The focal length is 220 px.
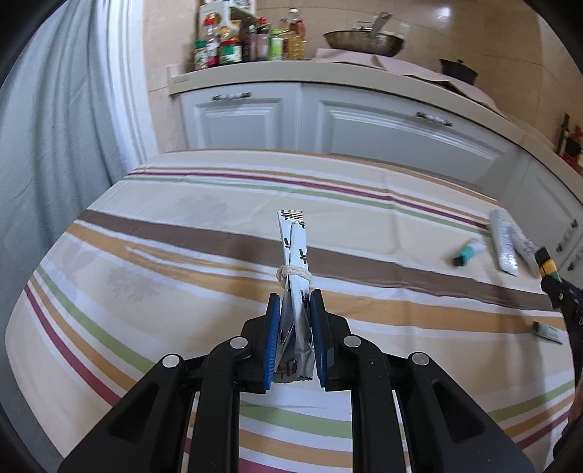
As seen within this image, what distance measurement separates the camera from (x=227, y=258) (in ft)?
0.641

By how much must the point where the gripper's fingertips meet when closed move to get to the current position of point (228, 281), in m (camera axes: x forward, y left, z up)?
(0.046, 0.054, 0.004)

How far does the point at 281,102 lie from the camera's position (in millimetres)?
540

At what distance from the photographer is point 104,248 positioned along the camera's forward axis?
0.648ft

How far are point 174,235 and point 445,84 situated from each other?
0.790 metres

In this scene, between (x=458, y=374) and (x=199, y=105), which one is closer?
(x=458, y=374)

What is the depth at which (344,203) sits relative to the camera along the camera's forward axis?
0.865ft

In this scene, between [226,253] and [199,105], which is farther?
[199,105]

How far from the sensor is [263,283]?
17.7 centimetres

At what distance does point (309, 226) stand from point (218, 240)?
3.66 inches

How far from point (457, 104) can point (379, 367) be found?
72.6 cm

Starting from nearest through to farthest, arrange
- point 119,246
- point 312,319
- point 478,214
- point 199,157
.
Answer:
point 312,319 → point 119,246 → point 478,214 → point 199,157

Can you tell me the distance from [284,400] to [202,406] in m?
0.087

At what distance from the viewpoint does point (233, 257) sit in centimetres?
19.6

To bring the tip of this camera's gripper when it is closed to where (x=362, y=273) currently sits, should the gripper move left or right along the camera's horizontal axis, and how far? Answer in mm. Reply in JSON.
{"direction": "right", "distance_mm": 59}

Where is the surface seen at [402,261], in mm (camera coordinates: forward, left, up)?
(198, -104, -16)

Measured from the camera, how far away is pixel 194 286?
171 millimetres

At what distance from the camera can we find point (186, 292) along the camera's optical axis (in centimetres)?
16.6

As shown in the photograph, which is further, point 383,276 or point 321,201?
point 321,201

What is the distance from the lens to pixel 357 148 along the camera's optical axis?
61.7 centimetres

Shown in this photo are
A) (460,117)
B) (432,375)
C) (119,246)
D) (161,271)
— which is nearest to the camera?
(432,375)

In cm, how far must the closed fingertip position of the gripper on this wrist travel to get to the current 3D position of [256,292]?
4.9

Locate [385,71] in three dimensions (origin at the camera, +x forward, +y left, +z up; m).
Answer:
(0.421, -0.239, 0.457)

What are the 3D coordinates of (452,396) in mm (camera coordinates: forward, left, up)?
(43, -49, -47)

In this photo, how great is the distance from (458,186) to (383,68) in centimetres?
42.5

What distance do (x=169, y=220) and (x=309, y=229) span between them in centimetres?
16.4

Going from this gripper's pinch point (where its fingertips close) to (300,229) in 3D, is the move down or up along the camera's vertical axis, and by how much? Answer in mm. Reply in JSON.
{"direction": "up", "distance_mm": 45}
